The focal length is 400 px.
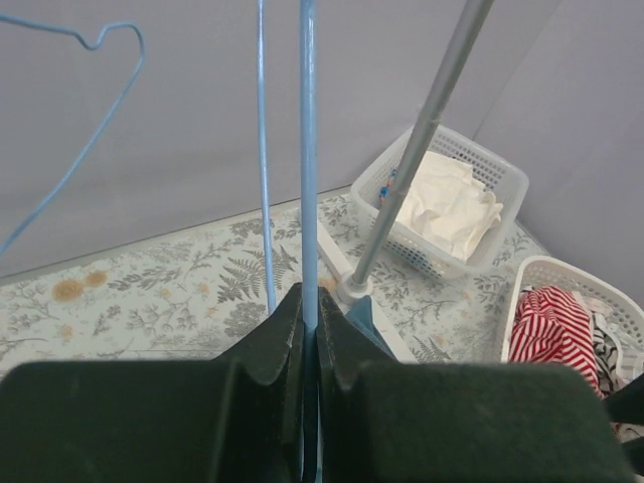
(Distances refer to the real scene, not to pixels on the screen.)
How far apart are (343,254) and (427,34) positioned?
40.3cm

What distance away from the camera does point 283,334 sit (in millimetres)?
94

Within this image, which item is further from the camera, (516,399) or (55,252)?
(55,252)

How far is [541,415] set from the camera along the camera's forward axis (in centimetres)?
3.1

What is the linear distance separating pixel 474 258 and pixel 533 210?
0.314m

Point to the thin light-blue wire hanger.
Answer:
[309,151]

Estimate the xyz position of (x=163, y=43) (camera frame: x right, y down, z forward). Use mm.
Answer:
(-179, -239, 465)

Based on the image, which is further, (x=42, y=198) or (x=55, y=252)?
(x=55, y=252)

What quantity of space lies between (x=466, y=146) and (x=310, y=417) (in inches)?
33.79

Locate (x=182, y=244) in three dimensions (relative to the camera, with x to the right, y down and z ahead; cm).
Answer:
(-22.4, -0.2, 67.1)

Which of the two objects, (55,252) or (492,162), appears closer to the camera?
(55,252)

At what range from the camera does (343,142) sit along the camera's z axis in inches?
29.99

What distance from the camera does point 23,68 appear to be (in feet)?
1.356

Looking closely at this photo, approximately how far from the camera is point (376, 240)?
550 millimetres

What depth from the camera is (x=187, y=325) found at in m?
0.585

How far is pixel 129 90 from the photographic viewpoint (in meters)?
0.485

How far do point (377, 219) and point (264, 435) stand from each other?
1.598 ft

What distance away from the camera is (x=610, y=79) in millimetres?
705
